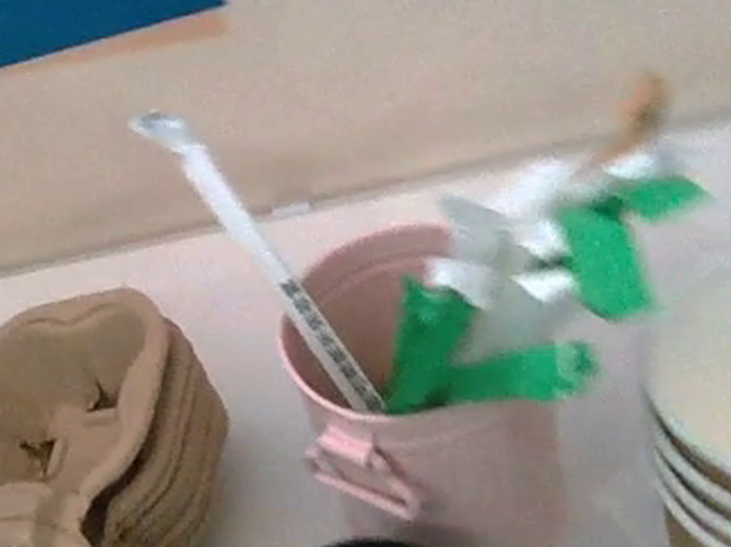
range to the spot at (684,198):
8.0 inches
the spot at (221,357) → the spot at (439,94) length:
8.1 inches
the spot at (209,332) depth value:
19.4 inches
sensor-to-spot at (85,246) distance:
23.5 inches
